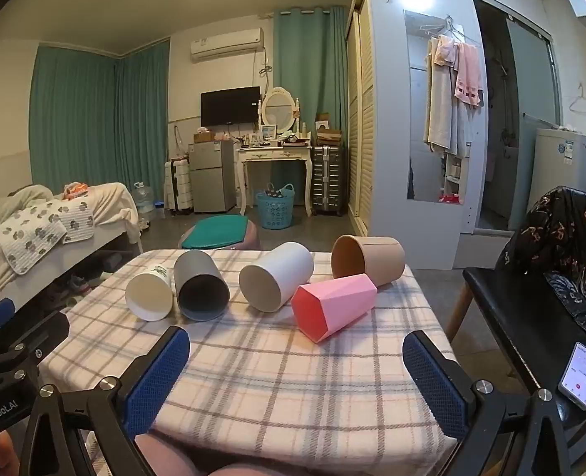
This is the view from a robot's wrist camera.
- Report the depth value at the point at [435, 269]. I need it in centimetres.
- 147.4 cm.
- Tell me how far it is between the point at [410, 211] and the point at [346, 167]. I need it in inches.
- 51.0 in.
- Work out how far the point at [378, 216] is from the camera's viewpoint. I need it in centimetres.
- 139.4 cm.
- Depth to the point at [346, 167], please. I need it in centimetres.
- 251.9 cm.
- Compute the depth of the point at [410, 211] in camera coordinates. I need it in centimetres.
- 135.8 cm.
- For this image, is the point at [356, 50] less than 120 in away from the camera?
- Yes.
